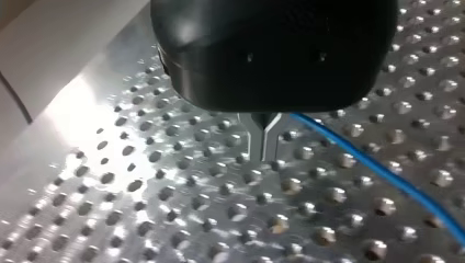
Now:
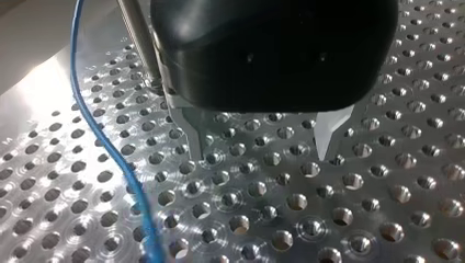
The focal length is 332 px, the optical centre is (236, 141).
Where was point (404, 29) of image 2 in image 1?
out of view
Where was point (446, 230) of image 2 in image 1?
out of view
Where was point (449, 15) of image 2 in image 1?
out of view
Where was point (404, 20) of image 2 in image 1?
out of view
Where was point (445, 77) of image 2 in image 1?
out of view
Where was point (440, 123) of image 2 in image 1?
out of view
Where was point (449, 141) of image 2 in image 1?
out of view
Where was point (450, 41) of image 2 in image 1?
out of view
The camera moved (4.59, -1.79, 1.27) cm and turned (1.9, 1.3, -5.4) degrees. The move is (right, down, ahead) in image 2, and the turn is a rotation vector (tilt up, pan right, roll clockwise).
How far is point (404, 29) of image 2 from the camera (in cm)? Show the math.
In image 1: out of view, so can't triangulate
Depth: about 23.5 cm
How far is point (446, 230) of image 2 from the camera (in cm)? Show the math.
In image 1: out of view, so can't triangulate
Depth: about 13.5 cm
